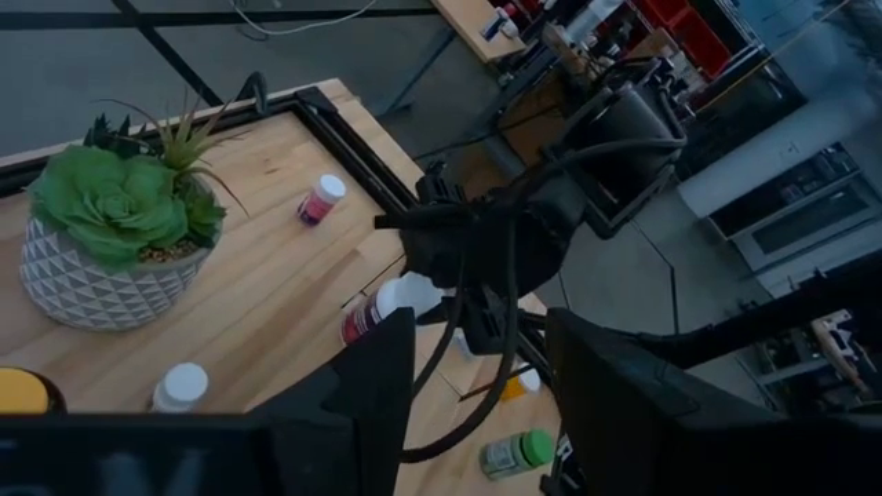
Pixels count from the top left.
Query: Does a push to the right in the image carry the small white bottle @ (182, 387) toward or away from the yellow cap @ (22, 390)?
Result: Away from.
Query: With two side-by-side cameras at this spot, which would have the smaller pixel offset between views: the yellow cap @ (22, 390) or the small white bottle @ (182, 387)?
Result: The small white bottle.
Query: Would sliding the yellow cap @ (22, 390) a little rightward in the image bring it nearer to the small white bottle @ (182, 387)?
Result: Yes.
Query: Assuming identical actual sizes, which would cover more pixels: the small white bottle @ (182, 387) or the yellow cap @ (22, 390)?
Result: The yellow cap.
